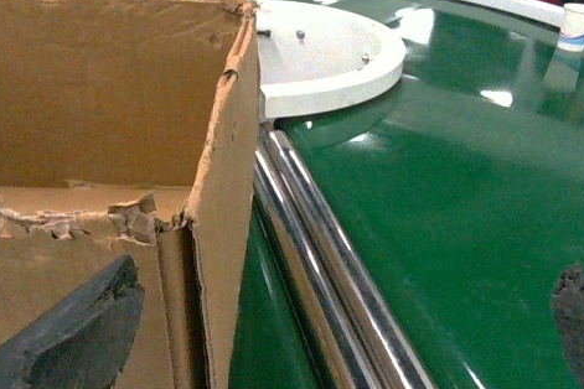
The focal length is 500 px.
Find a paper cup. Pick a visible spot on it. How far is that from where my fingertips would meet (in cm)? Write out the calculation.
Where the fingertips would meet: pixel (345, 273), depth: about 10.1 cm
Paper cup: pixel (574, 24), depth: about 101.7 cm
Forward = object depth - fingertip depth = 101.7 - 10.1 = 91.6 cm
Right of the fingertips: about 55.3 cm
Down from the fingertips: about -30.7 cm
Distance = sqrt(forward^2 + right^2 + down^2) = sqrt(91.6^2 + 55.3^2 + (-30.7)^2) = 111.3 cm
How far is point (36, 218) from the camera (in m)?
0.15
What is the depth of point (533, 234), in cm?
49.7
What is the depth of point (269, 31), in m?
1.09
